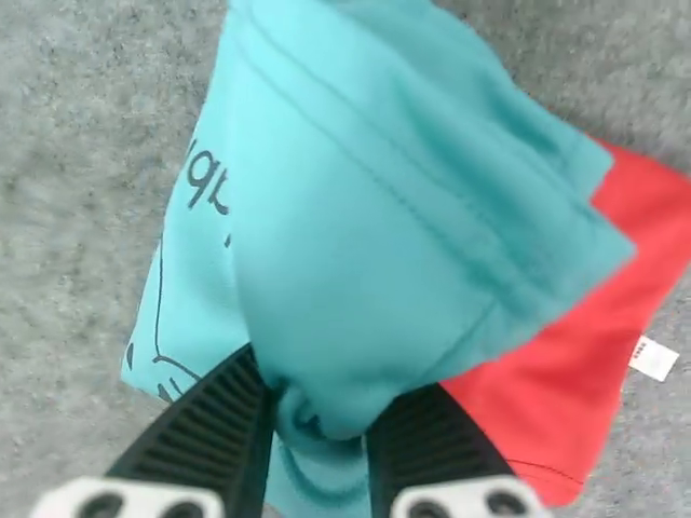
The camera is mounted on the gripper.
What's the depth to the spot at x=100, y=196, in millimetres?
215
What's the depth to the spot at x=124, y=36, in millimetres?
205
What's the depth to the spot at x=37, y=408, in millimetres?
230
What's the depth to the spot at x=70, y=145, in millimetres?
211
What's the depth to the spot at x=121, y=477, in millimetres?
76
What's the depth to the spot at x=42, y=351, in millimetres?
225
